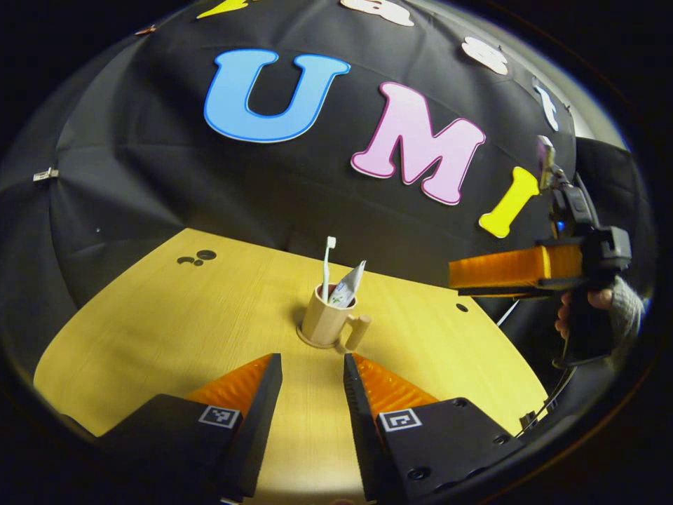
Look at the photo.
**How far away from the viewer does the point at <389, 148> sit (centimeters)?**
50.1 centimeters.

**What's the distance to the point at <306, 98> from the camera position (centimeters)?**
40.6 centimeters.

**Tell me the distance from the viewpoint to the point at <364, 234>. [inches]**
25.8 inches.

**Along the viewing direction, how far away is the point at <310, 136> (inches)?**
18.4 inches.

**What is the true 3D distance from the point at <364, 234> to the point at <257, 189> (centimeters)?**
33.6 centimeters.

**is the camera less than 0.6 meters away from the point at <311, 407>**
Yes.

